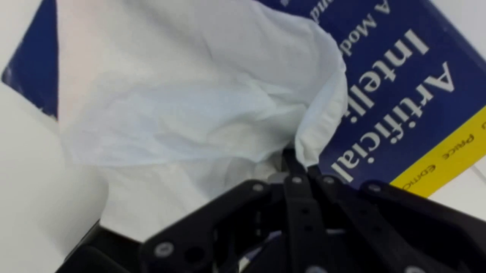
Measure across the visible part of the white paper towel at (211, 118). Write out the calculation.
Physical size ≈ 15.7 cm
Edges: (59, 120), (340, 117)
Size in the image = √((340 - 59)² + (120 - 117)²) = 281 px
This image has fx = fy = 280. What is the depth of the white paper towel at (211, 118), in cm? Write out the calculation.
Distance from the camera = focal length × physical size / size in the image = 280 × 15.7 / 281 = 15.6 cm
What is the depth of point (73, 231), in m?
0.251
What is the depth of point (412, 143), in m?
0.157
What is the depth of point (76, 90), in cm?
15.5
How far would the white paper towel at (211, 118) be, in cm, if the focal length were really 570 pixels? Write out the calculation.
Distance from the camera = focal length × physical size / size in the image = 570 × 15.7 / 281 = 31.8 cm
